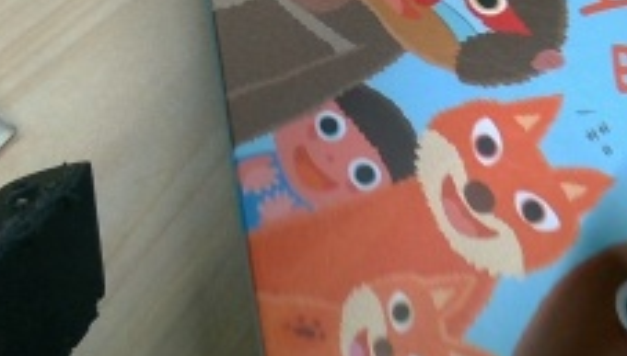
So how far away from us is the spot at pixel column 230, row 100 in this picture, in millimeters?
About 94 millimeters
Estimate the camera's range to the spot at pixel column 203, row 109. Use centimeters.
About 13.5 centimeters
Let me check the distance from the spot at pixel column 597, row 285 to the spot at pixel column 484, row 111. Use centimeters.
About 3.1 centimeters
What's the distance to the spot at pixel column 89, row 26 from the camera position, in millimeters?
About 140 millimeters
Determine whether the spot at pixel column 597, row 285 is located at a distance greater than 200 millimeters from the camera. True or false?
False
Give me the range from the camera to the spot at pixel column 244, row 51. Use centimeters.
About 9.7 centimeters
